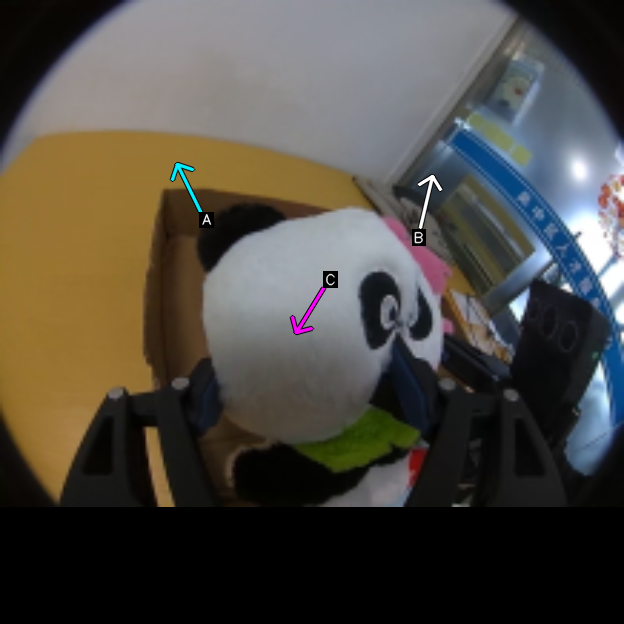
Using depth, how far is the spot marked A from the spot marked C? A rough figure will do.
50 centimeters

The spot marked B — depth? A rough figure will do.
89 centimeters

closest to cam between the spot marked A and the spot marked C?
The spot marked C

